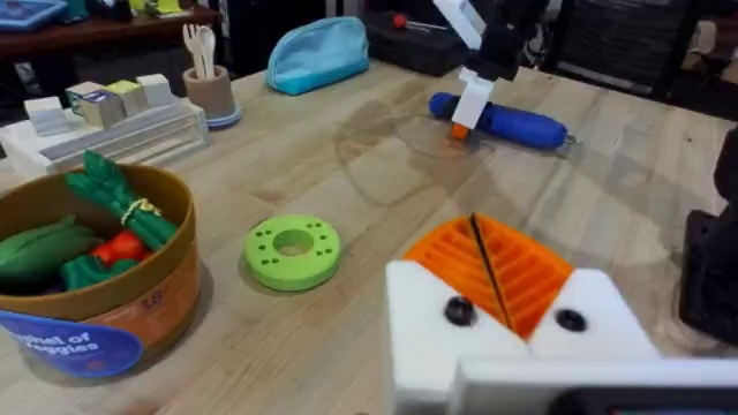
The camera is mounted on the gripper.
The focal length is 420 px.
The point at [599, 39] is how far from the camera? 1529 millimetres.
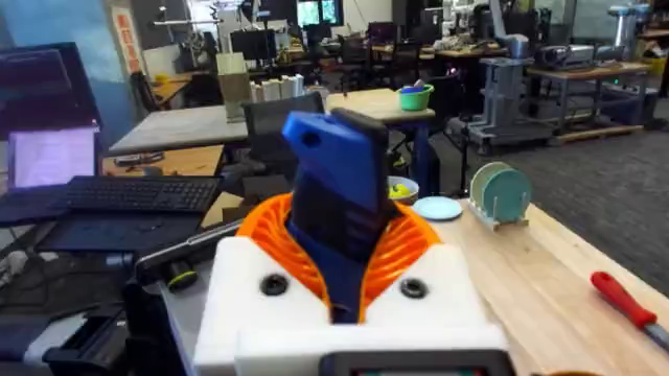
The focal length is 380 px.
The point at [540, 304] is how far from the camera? 605 millimetres.
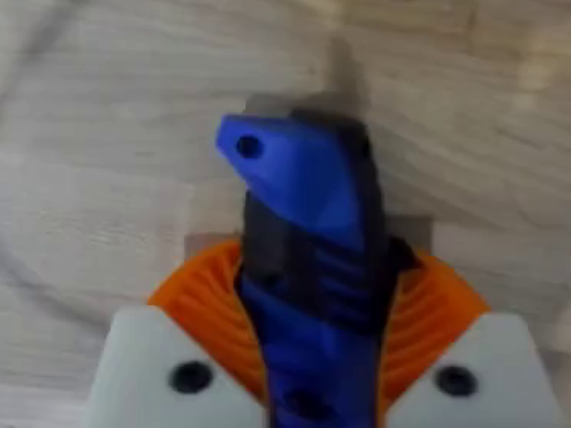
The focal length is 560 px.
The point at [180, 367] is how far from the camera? 146 millimetres.
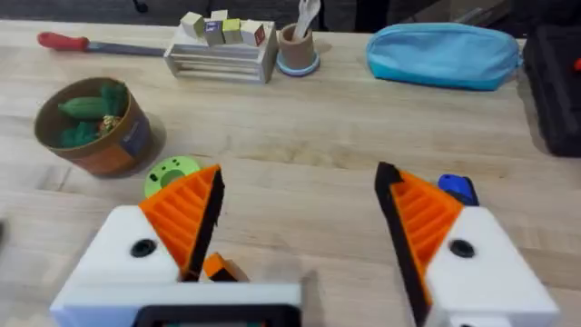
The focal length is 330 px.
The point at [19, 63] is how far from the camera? 699 millimetres.
